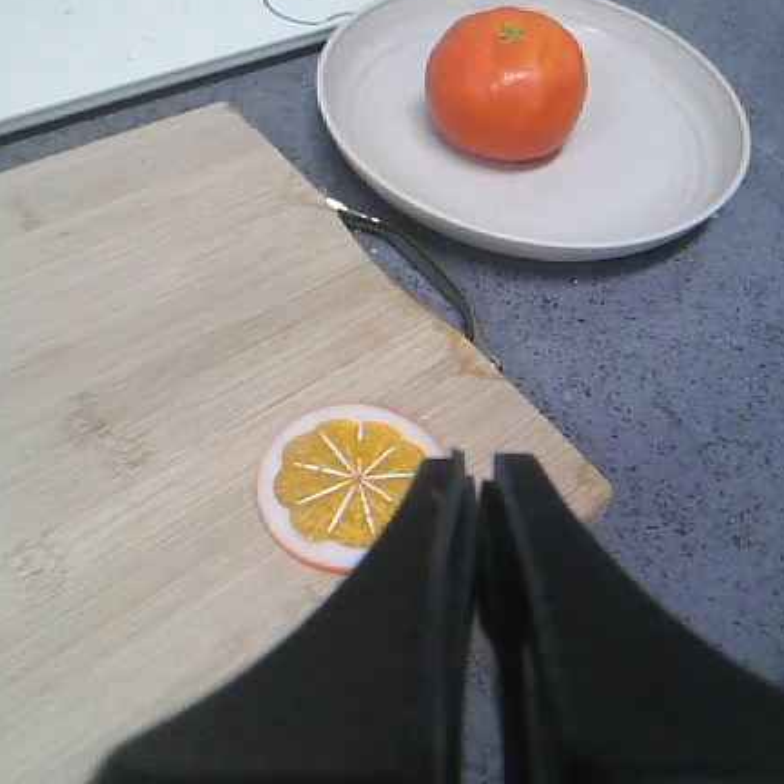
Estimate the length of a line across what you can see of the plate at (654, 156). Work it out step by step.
Physical size: about 19.4 cm
Opposite edges: (320, 62), (742, 177)
Size in the image = sqrt((742 - 320)^2 + (177 - 62)^2) = 437 px
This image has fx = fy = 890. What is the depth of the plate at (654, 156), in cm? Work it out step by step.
Distance = focal length * physical size / size in the image = 890 * 19.4 / 437 = 39.5 cm
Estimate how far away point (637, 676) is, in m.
0.070
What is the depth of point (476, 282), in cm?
36.4
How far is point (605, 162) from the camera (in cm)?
42.5
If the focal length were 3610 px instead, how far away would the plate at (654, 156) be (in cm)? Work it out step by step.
Distance = focal length * physical size / size in the image = 3610 * 19.4 / 437 = 160.3 cm
